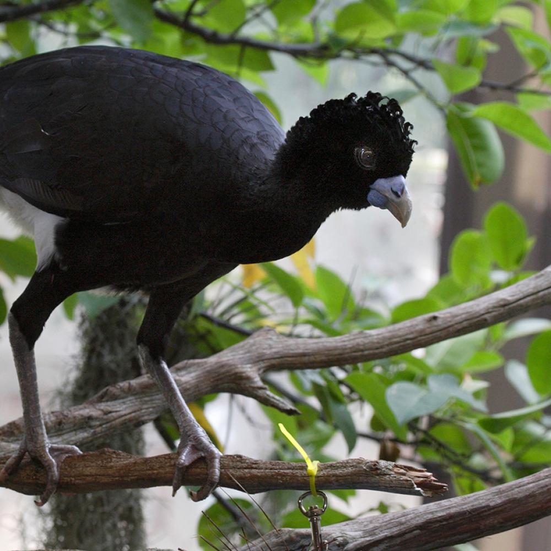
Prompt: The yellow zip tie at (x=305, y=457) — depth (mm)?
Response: The distance from the camera to the yellow zip tie at (x=305, y=457) is 752mm.

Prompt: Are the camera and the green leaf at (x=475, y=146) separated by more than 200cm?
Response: no

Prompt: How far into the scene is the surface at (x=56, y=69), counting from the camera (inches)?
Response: The distance from the camera to the surface at (x=56, y=69) is 37.8in.

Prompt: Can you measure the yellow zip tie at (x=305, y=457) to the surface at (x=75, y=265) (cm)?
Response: The real-world distance between the yellow zip tie at (x=305, y=457) and the surface at (x=75, y=265) is approximately 28.3cm.

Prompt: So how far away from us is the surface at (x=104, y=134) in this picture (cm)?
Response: The surface at (x=104, y=134) has a depth from the camera of 91.1cm.

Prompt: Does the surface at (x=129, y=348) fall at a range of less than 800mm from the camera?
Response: no

